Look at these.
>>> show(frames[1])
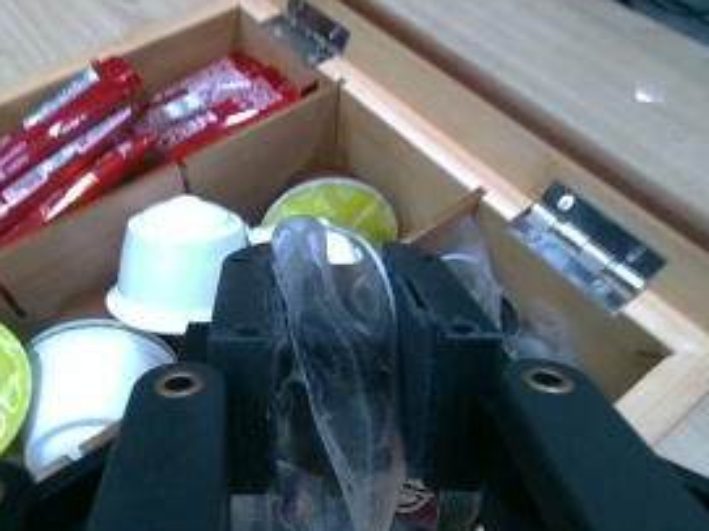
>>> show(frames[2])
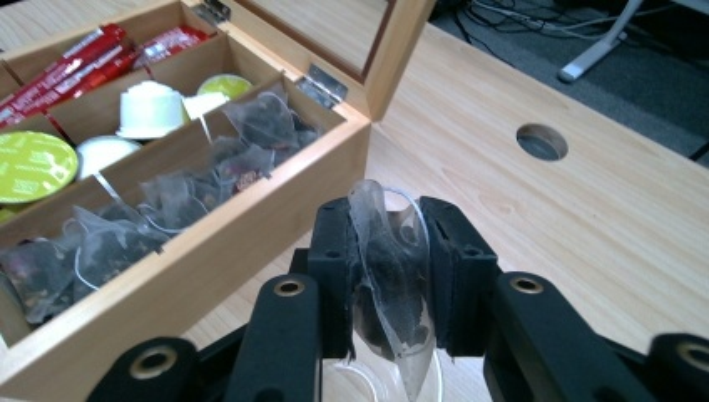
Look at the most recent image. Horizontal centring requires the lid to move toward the right.
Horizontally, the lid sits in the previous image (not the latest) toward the right.
